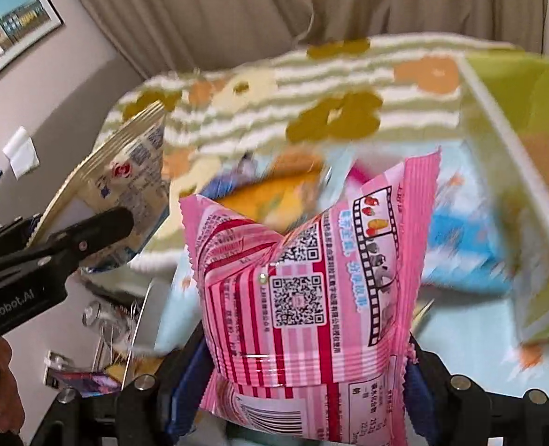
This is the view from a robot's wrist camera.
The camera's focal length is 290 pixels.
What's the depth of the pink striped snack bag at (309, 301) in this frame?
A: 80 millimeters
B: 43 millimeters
A
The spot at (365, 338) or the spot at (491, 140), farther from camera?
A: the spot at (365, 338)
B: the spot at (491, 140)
B
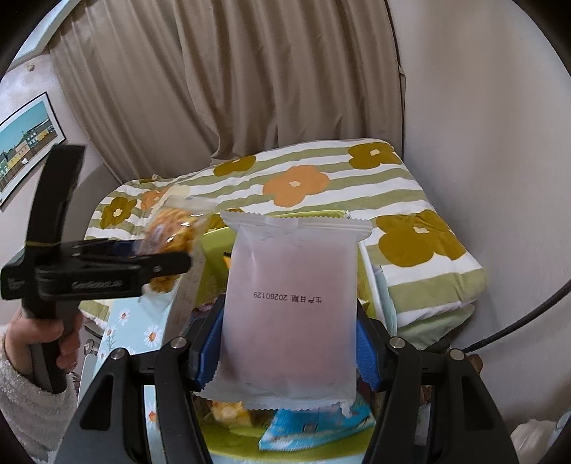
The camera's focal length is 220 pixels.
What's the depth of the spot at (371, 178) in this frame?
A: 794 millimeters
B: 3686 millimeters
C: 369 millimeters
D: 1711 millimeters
A
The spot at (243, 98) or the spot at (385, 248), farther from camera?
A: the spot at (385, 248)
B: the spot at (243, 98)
B
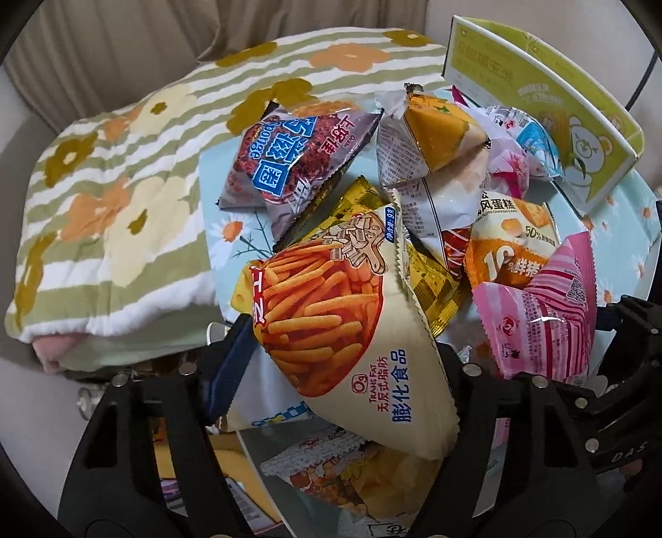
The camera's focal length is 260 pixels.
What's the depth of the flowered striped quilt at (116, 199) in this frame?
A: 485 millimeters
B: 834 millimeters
A
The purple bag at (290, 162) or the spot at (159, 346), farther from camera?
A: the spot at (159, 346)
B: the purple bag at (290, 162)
A
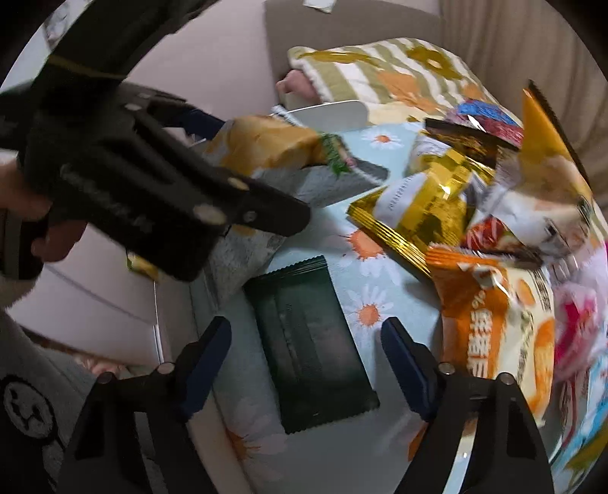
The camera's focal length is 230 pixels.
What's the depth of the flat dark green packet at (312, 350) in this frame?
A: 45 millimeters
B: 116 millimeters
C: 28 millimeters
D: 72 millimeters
B
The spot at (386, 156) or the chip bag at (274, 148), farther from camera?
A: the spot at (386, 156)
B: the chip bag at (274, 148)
A
